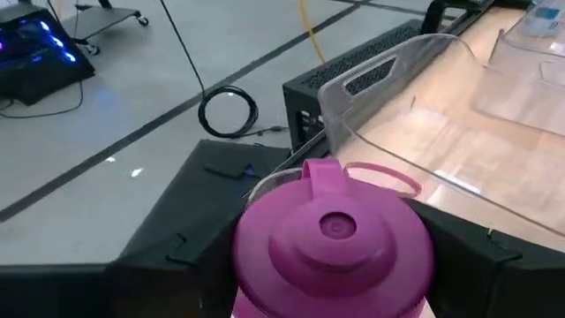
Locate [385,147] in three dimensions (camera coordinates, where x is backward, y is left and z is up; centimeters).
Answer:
(-28.7, -10.1, 1.5)

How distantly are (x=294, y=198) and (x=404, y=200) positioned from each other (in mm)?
39

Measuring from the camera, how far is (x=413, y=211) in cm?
8.5

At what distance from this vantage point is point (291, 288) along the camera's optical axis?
71mm

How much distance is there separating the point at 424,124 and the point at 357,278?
274 mm

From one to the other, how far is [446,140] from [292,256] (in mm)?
270

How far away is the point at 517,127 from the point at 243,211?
320mm

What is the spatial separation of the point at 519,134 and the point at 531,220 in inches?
3.95

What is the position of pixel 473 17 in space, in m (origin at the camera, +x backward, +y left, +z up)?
(-0.440, -0.294, 0.226)

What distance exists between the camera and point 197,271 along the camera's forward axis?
0.201ft

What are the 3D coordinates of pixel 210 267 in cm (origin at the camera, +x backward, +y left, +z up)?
(-6.8, 1.8, -2.5)

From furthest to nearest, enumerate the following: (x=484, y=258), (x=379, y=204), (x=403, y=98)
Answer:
(x=403, y=98) → (x=379, y=204) → (x=484, y=258)

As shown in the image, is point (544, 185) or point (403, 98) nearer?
point (544, 185)

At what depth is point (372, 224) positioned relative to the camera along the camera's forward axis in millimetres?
75

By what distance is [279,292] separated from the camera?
71mm

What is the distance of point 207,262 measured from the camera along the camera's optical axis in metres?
0.066

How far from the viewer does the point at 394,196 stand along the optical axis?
8.9 centimetres

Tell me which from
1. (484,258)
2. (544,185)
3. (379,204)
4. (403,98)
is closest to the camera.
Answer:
(484,258)

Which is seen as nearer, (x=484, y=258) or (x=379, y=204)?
(x=484, y=258)

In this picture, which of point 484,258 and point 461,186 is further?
point 461,186

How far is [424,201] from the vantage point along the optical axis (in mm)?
244

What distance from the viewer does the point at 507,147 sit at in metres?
0.272
